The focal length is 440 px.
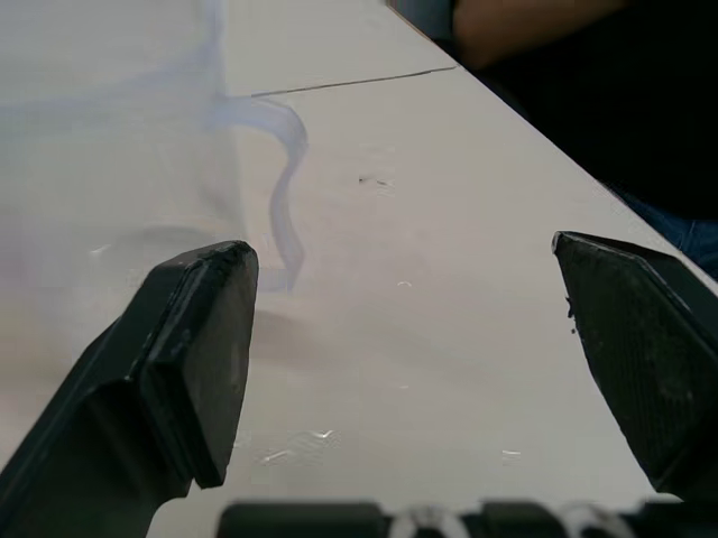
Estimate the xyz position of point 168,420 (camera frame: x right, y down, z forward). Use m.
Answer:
(-0.026, 0.021, 0.060)

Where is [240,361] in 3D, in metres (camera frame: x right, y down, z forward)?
(-0.022, 0.018, 0.081)

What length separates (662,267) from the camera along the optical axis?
68 mm

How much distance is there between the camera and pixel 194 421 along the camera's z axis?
0.062 meters

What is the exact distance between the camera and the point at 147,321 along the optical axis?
62 millimetres

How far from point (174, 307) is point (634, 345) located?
0.071 m

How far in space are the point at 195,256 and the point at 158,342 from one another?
0.023 meters

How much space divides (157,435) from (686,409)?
72mm

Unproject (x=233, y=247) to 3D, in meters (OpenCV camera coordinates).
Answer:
(-0.024, -0.004, 0.086)

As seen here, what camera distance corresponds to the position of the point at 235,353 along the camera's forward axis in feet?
0.255

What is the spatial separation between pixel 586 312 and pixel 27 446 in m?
0.091

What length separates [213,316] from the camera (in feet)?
0.218

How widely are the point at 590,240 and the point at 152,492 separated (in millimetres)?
88

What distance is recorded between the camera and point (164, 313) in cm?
6.3

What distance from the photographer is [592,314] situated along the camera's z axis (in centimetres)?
8.2

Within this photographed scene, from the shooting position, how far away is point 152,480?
63 millimetres

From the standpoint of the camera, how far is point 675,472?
0.062 metres

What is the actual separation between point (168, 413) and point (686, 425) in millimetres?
70
